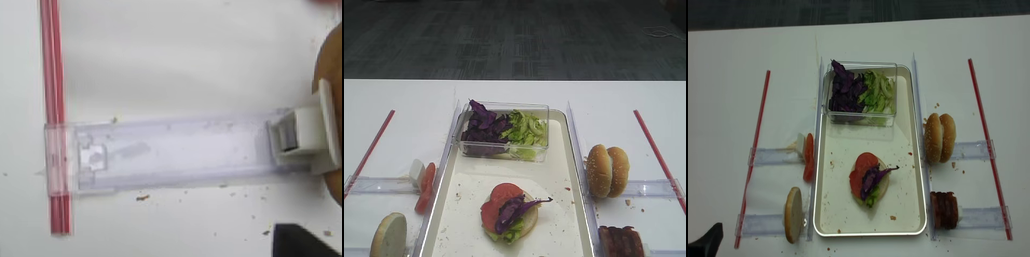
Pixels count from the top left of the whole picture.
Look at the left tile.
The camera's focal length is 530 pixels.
**Give me the depth of point (43, 151). Tell me briefly.**
The distance from the camera to point (43, 151) is 11.3 in.

**Does the gap between the lens and point (282, 230) exceed 2 in? True or false?**
True

**How much distance separates the camera from point (301, 197)? Tell me briefly.**
Point (301, 197) appears at a camera distance of 11.4 in.

**what depth is point (178, 79) at
Answer in a sentence.**
The distance between the camera and point (178, 79) comes out to 11.7 in.

**In this photo, does point (32, 194) lie less than 27 in from the point the shot was taken from? True or false?**
True

